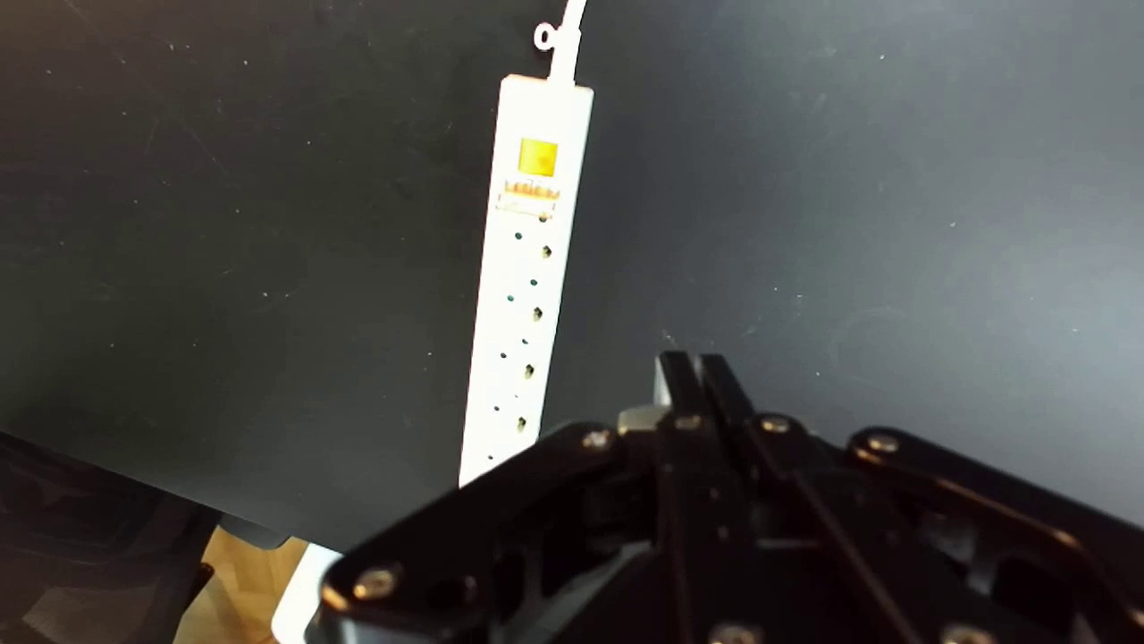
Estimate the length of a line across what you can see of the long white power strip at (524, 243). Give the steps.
Physical size ≈ 5.3 cm
Edges: (484, 239), (568, 248)
Apparent size = √((568 - 484)² + (248 - 239)²) = 84 px
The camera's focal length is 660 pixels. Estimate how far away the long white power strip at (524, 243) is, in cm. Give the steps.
Distance = focal length × physical size / apparent size = 660 × 5.3 / 84 = 41.6 cm
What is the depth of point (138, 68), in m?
0.404
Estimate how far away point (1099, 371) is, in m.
0.440
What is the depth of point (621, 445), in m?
0.123
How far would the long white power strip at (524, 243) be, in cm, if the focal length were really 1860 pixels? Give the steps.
Distance = focal length × physical size / apparent size = 1860 × 5.3 / 84 = 117.4 cm
